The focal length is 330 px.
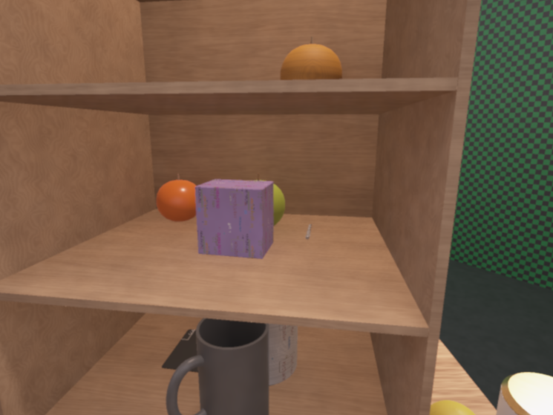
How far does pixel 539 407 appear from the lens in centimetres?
23.1

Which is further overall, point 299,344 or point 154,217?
point 154,217

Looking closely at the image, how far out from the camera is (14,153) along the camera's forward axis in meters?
0.314

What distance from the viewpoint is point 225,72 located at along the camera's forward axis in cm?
51.0

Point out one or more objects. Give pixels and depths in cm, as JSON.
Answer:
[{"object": "mug", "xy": [226, 375], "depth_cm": 30.8}, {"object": "box", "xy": [235, 217], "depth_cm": 35.2}]

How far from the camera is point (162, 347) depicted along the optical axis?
47.3 cm

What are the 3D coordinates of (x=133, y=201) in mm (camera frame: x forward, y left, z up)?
(511, 221, 9)

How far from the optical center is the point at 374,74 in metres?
0.479

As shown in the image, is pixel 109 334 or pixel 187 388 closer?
pixel 187 388

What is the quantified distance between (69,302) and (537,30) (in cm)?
288.1

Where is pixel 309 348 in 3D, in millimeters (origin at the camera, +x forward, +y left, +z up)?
(471, -48, -201)

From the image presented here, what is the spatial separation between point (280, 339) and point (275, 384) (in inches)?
2.31

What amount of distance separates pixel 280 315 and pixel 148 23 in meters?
0.495

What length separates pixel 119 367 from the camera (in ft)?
1.428

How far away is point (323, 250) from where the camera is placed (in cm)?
38.2

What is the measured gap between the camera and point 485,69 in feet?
7.760

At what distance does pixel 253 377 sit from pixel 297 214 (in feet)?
0.915

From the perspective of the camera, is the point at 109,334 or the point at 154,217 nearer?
the point at 109,334
